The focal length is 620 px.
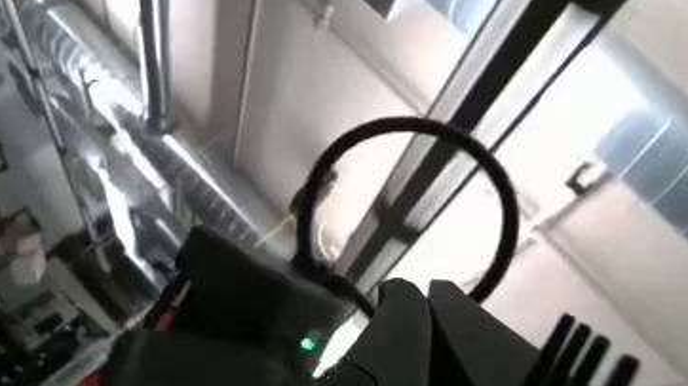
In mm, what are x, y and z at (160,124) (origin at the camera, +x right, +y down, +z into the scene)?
(-1279, -474, 4340)

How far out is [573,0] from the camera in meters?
1.148

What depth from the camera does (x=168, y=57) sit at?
3.988m

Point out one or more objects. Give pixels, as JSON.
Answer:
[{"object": "tines", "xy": [586, 371]}]

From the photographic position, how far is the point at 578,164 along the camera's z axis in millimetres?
2355

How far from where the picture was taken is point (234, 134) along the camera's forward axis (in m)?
4.164

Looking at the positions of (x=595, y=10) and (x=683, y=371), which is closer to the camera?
(x=595, y=10)

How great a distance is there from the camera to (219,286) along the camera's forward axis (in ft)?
0.693

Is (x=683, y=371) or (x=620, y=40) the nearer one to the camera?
(x=620, y=40)

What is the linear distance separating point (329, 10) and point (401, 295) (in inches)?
113.68

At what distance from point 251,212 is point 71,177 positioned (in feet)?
5.280

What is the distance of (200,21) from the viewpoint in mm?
3638

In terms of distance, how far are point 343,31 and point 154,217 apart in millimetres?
2621

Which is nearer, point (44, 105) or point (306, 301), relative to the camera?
point (306, 301)

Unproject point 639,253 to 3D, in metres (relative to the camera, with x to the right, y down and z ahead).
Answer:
(1.226, 0.253, 2.506)

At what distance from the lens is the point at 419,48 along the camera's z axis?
8.589 feet

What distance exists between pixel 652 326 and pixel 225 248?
2.908 metres

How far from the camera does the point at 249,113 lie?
3.867 m
